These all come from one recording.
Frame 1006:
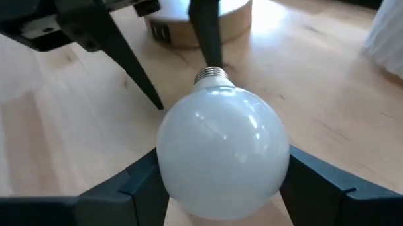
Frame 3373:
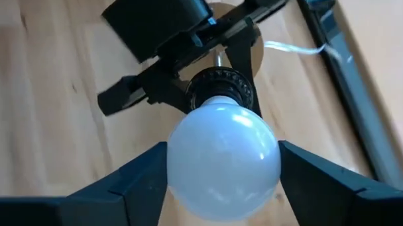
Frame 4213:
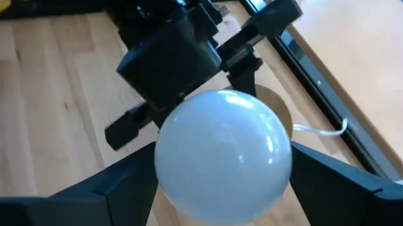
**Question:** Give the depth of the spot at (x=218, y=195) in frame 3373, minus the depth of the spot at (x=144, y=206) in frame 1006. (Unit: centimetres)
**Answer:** 2.7 cm

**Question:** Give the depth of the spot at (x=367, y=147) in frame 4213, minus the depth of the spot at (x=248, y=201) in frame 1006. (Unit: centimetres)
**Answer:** 36.1 cm

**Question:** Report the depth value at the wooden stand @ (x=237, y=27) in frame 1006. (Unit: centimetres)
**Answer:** 25.3 cm

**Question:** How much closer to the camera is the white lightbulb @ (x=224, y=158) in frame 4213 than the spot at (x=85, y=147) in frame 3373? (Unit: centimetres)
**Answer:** 23.5 cm

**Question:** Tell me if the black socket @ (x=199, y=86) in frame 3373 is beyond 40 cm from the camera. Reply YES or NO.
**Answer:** NO

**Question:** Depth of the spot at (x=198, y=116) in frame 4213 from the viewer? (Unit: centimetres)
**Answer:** 8.6 cm

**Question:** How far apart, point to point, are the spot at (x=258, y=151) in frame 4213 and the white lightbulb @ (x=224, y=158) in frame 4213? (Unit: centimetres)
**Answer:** 1.3 cm

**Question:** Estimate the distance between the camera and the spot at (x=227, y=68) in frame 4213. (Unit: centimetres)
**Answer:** 17.1 cm

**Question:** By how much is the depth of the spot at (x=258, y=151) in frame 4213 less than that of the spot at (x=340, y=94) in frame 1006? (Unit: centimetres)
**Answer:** 9.7 cm

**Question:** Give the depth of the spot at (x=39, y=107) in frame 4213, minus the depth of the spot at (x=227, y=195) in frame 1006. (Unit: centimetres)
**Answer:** 26.9 cm

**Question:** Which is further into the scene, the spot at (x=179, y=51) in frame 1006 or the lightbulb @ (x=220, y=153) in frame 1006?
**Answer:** the spot at (x=179, y=51) in frame 1006

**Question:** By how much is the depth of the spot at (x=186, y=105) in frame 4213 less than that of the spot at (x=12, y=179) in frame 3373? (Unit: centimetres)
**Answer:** 19.6 cm

